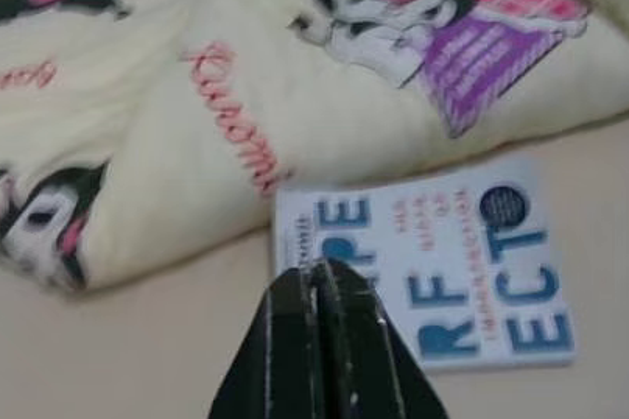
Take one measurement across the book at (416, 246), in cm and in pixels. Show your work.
True size ≈ 14.5 cm
Opposite edges: (406, 181), (436, 369)
Size in pixels = sqrt((436 - 406)^2 + (369 - 181)^2) = 190 px
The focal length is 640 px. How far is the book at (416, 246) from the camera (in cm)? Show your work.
Distance = focal length * true size / size in pixels = 640 * 14.5 / 190 = 48.8 cm
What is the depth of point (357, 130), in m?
0.497
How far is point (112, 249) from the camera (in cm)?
47.4
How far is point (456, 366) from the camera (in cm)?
43.2
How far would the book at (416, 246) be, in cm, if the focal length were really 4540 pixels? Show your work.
Distance = focal length * true size / size in pixels = 4540 * 14.5 / 190 = 346.5 cm
